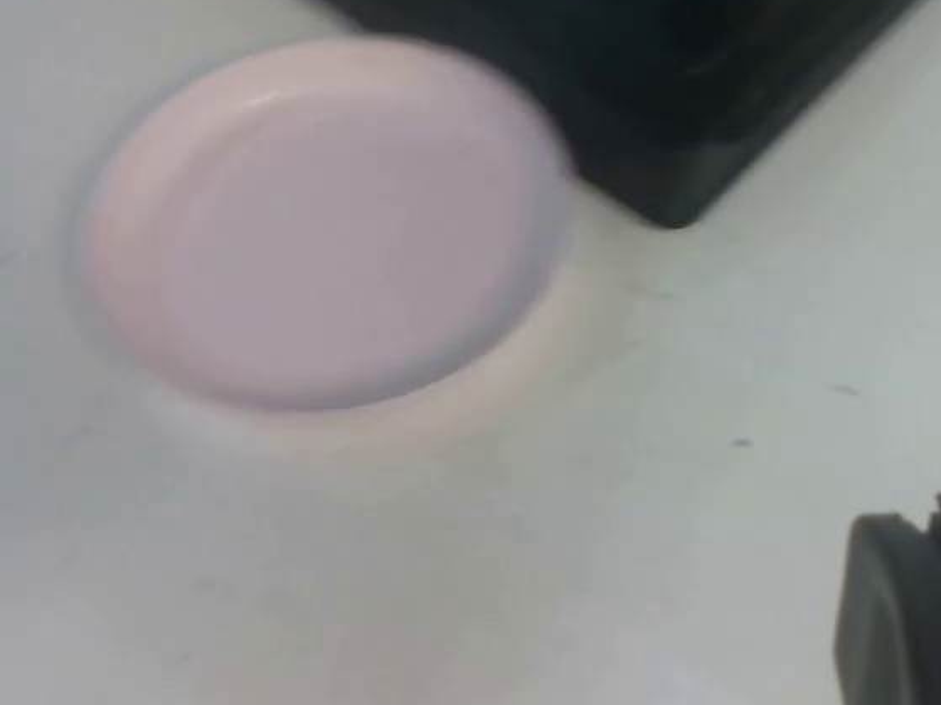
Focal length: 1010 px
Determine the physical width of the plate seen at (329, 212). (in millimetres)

195 millimetres

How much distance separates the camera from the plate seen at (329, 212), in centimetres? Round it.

43 centimetres

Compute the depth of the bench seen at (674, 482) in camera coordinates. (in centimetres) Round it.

36 centimetres

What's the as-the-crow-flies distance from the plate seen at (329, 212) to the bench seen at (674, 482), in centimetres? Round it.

18 centimetres

